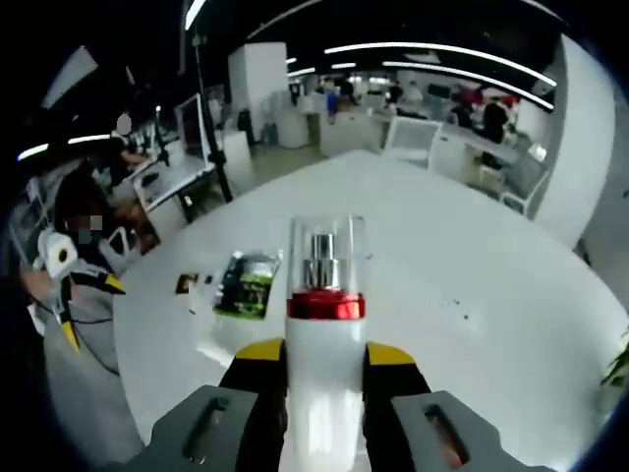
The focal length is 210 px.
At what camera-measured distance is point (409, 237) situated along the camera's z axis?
46.1cm

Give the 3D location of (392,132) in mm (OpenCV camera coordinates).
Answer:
(493, -853, 1338)

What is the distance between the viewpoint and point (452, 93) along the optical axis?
2.630 meters

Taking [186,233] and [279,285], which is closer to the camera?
[279,285]

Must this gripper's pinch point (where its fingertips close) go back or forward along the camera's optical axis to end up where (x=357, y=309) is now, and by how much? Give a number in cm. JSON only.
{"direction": "back", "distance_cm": 3.6}

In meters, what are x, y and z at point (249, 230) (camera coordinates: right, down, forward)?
(-0.199, -0.041, 0.511)

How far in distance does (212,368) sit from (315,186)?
0.594m

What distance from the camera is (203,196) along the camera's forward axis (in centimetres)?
199.2

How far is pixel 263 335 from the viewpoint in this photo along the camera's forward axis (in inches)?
11.90

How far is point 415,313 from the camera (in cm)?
31.9

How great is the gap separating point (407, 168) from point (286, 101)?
3.513 m

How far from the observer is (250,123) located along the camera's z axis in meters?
3.547

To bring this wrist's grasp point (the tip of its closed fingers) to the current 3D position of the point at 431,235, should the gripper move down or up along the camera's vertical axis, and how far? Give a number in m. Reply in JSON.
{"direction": "up", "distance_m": 0.082}

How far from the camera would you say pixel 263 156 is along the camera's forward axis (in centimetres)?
326.5

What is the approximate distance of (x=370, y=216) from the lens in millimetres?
530

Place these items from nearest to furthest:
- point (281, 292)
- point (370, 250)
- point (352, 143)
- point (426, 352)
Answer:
point (426, 352), point (281, 292), point (370, 250), point (352, 143)

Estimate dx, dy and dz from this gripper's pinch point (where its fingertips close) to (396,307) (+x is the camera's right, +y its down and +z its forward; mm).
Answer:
(107, 47, 203)

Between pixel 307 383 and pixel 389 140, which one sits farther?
pixel 389 140

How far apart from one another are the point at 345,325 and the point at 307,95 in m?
3.627

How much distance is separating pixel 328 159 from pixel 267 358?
0.909m

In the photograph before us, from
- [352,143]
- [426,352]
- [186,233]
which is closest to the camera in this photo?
[426,352]

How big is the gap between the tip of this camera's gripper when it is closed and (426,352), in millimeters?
224

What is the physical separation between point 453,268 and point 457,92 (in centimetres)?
429.1

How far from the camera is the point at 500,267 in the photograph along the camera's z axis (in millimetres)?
369

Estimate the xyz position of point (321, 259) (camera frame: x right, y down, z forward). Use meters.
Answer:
(-0.002, 0.006, 0.094)

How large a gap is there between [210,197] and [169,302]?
197.6 centimetres

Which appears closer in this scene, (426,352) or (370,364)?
(370,364)
